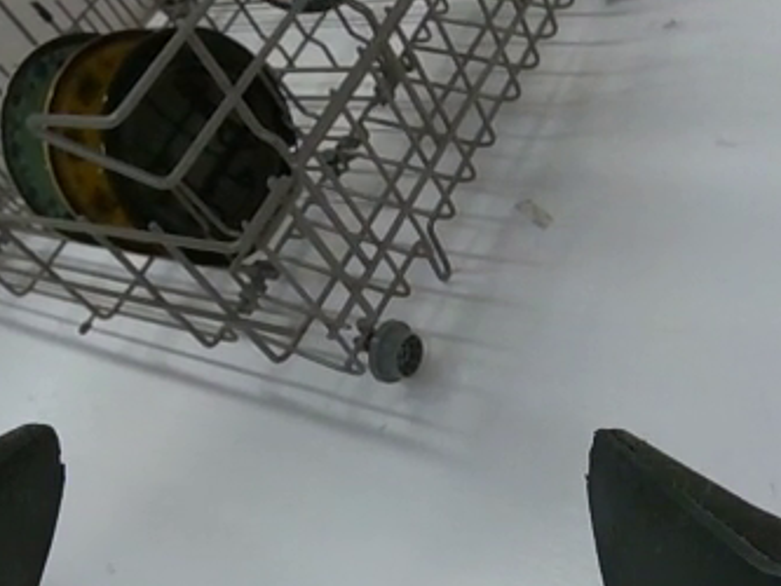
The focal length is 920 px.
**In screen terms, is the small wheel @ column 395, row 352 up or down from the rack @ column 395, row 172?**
down

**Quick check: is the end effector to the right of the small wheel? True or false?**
false

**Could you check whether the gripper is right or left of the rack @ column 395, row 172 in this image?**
left

